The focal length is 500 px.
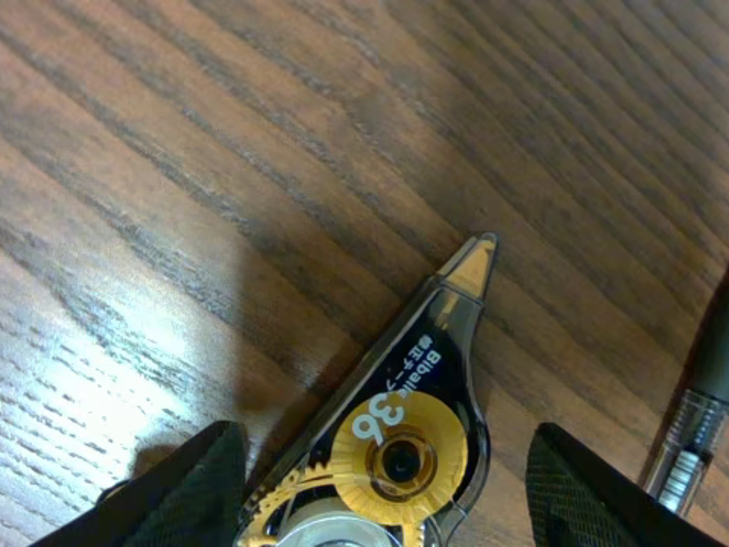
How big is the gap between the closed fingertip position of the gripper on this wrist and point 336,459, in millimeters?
10

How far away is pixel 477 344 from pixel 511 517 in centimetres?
4.5

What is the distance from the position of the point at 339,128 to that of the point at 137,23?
4.4 centimetres

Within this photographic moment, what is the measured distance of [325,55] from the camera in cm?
10.2

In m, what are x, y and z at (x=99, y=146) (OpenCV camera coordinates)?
(-0.052, -0.025, 0.099)

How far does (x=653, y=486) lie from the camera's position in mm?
118

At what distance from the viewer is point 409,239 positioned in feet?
0.35

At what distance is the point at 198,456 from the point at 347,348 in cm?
4.0

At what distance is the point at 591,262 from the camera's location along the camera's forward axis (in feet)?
0.37

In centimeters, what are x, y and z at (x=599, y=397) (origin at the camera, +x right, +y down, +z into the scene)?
(5.7, 3.0, 11.8)

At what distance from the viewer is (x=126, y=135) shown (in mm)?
99

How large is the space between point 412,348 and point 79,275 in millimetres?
69

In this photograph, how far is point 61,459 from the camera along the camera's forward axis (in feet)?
0.35

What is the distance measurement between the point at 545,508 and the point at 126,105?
109mm

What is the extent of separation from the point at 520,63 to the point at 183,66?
0.07 m

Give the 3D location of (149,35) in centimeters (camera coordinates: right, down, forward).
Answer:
(-4.2, -4.7, 9.7)

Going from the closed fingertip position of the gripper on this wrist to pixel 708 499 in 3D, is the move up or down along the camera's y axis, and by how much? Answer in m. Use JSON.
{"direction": "down", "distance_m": 0.026}

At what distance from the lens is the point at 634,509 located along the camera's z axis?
6.1 centimetres

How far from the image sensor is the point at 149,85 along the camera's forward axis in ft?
0.32

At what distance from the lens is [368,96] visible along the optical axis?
4.07 inches

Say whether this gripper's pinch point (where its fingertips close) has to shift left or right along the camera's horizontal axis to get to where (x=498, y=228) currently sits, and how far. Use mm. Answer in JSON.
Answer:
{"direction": "right", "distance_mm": 28}

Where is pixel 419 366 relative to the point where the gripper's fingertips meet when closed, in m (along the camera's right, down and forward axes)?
(0.009, -0.015, 0.002)
